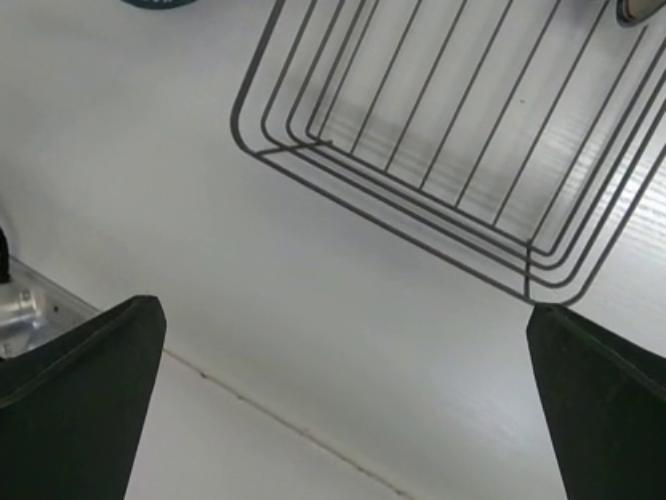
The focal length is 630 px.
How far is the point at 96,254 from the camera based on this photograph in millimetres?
594

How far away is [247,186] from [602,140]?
0.28 metres

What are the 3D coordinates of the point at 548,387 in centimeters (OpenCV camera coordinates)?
(4.6, 2.9, 13.5)

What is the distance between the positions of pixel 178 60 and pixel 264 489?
1.256ft

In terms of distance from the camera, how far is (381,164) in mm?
499

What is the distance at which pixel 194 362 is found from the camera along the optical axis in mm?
575

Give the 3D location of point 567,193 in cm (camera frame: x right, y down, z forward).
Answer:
(17.3, -4.2, 45.8)

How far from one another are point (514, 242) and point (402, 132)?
0.12 metres

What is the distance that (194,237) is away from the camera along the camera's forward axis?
0.56 meters

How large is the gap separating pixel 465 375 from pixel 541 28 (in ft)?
0.89

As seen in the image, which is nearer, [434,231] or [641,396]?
[641,396]

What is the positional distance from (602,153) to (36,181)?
505mm

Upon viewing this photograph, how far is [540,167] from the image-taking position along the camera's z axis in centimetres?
46.1

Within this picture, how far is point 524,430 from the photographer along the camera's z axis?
1.607 feet

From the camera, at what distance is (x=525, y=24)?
451 millimetres

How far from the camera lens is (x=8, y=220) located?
62.2 centimetres

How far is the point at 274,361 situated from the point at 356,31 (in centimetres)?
28.3

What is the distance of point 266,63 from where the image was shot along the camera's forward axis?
1.697 feet

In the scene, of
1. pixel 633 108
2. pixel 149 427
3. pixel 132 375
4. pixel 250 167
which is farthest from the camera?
pixel 149 427

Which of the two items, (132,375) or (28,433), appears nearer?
(28,433)

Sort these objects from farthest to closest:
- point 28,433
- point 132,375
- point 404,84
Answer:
point 404,84, point 132,375, point 28,433

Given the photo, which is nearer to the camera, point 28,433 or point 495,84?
point 28,433

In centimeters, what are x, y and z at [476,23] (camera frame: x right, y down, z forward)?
(10.8, -17.0, 46.2)
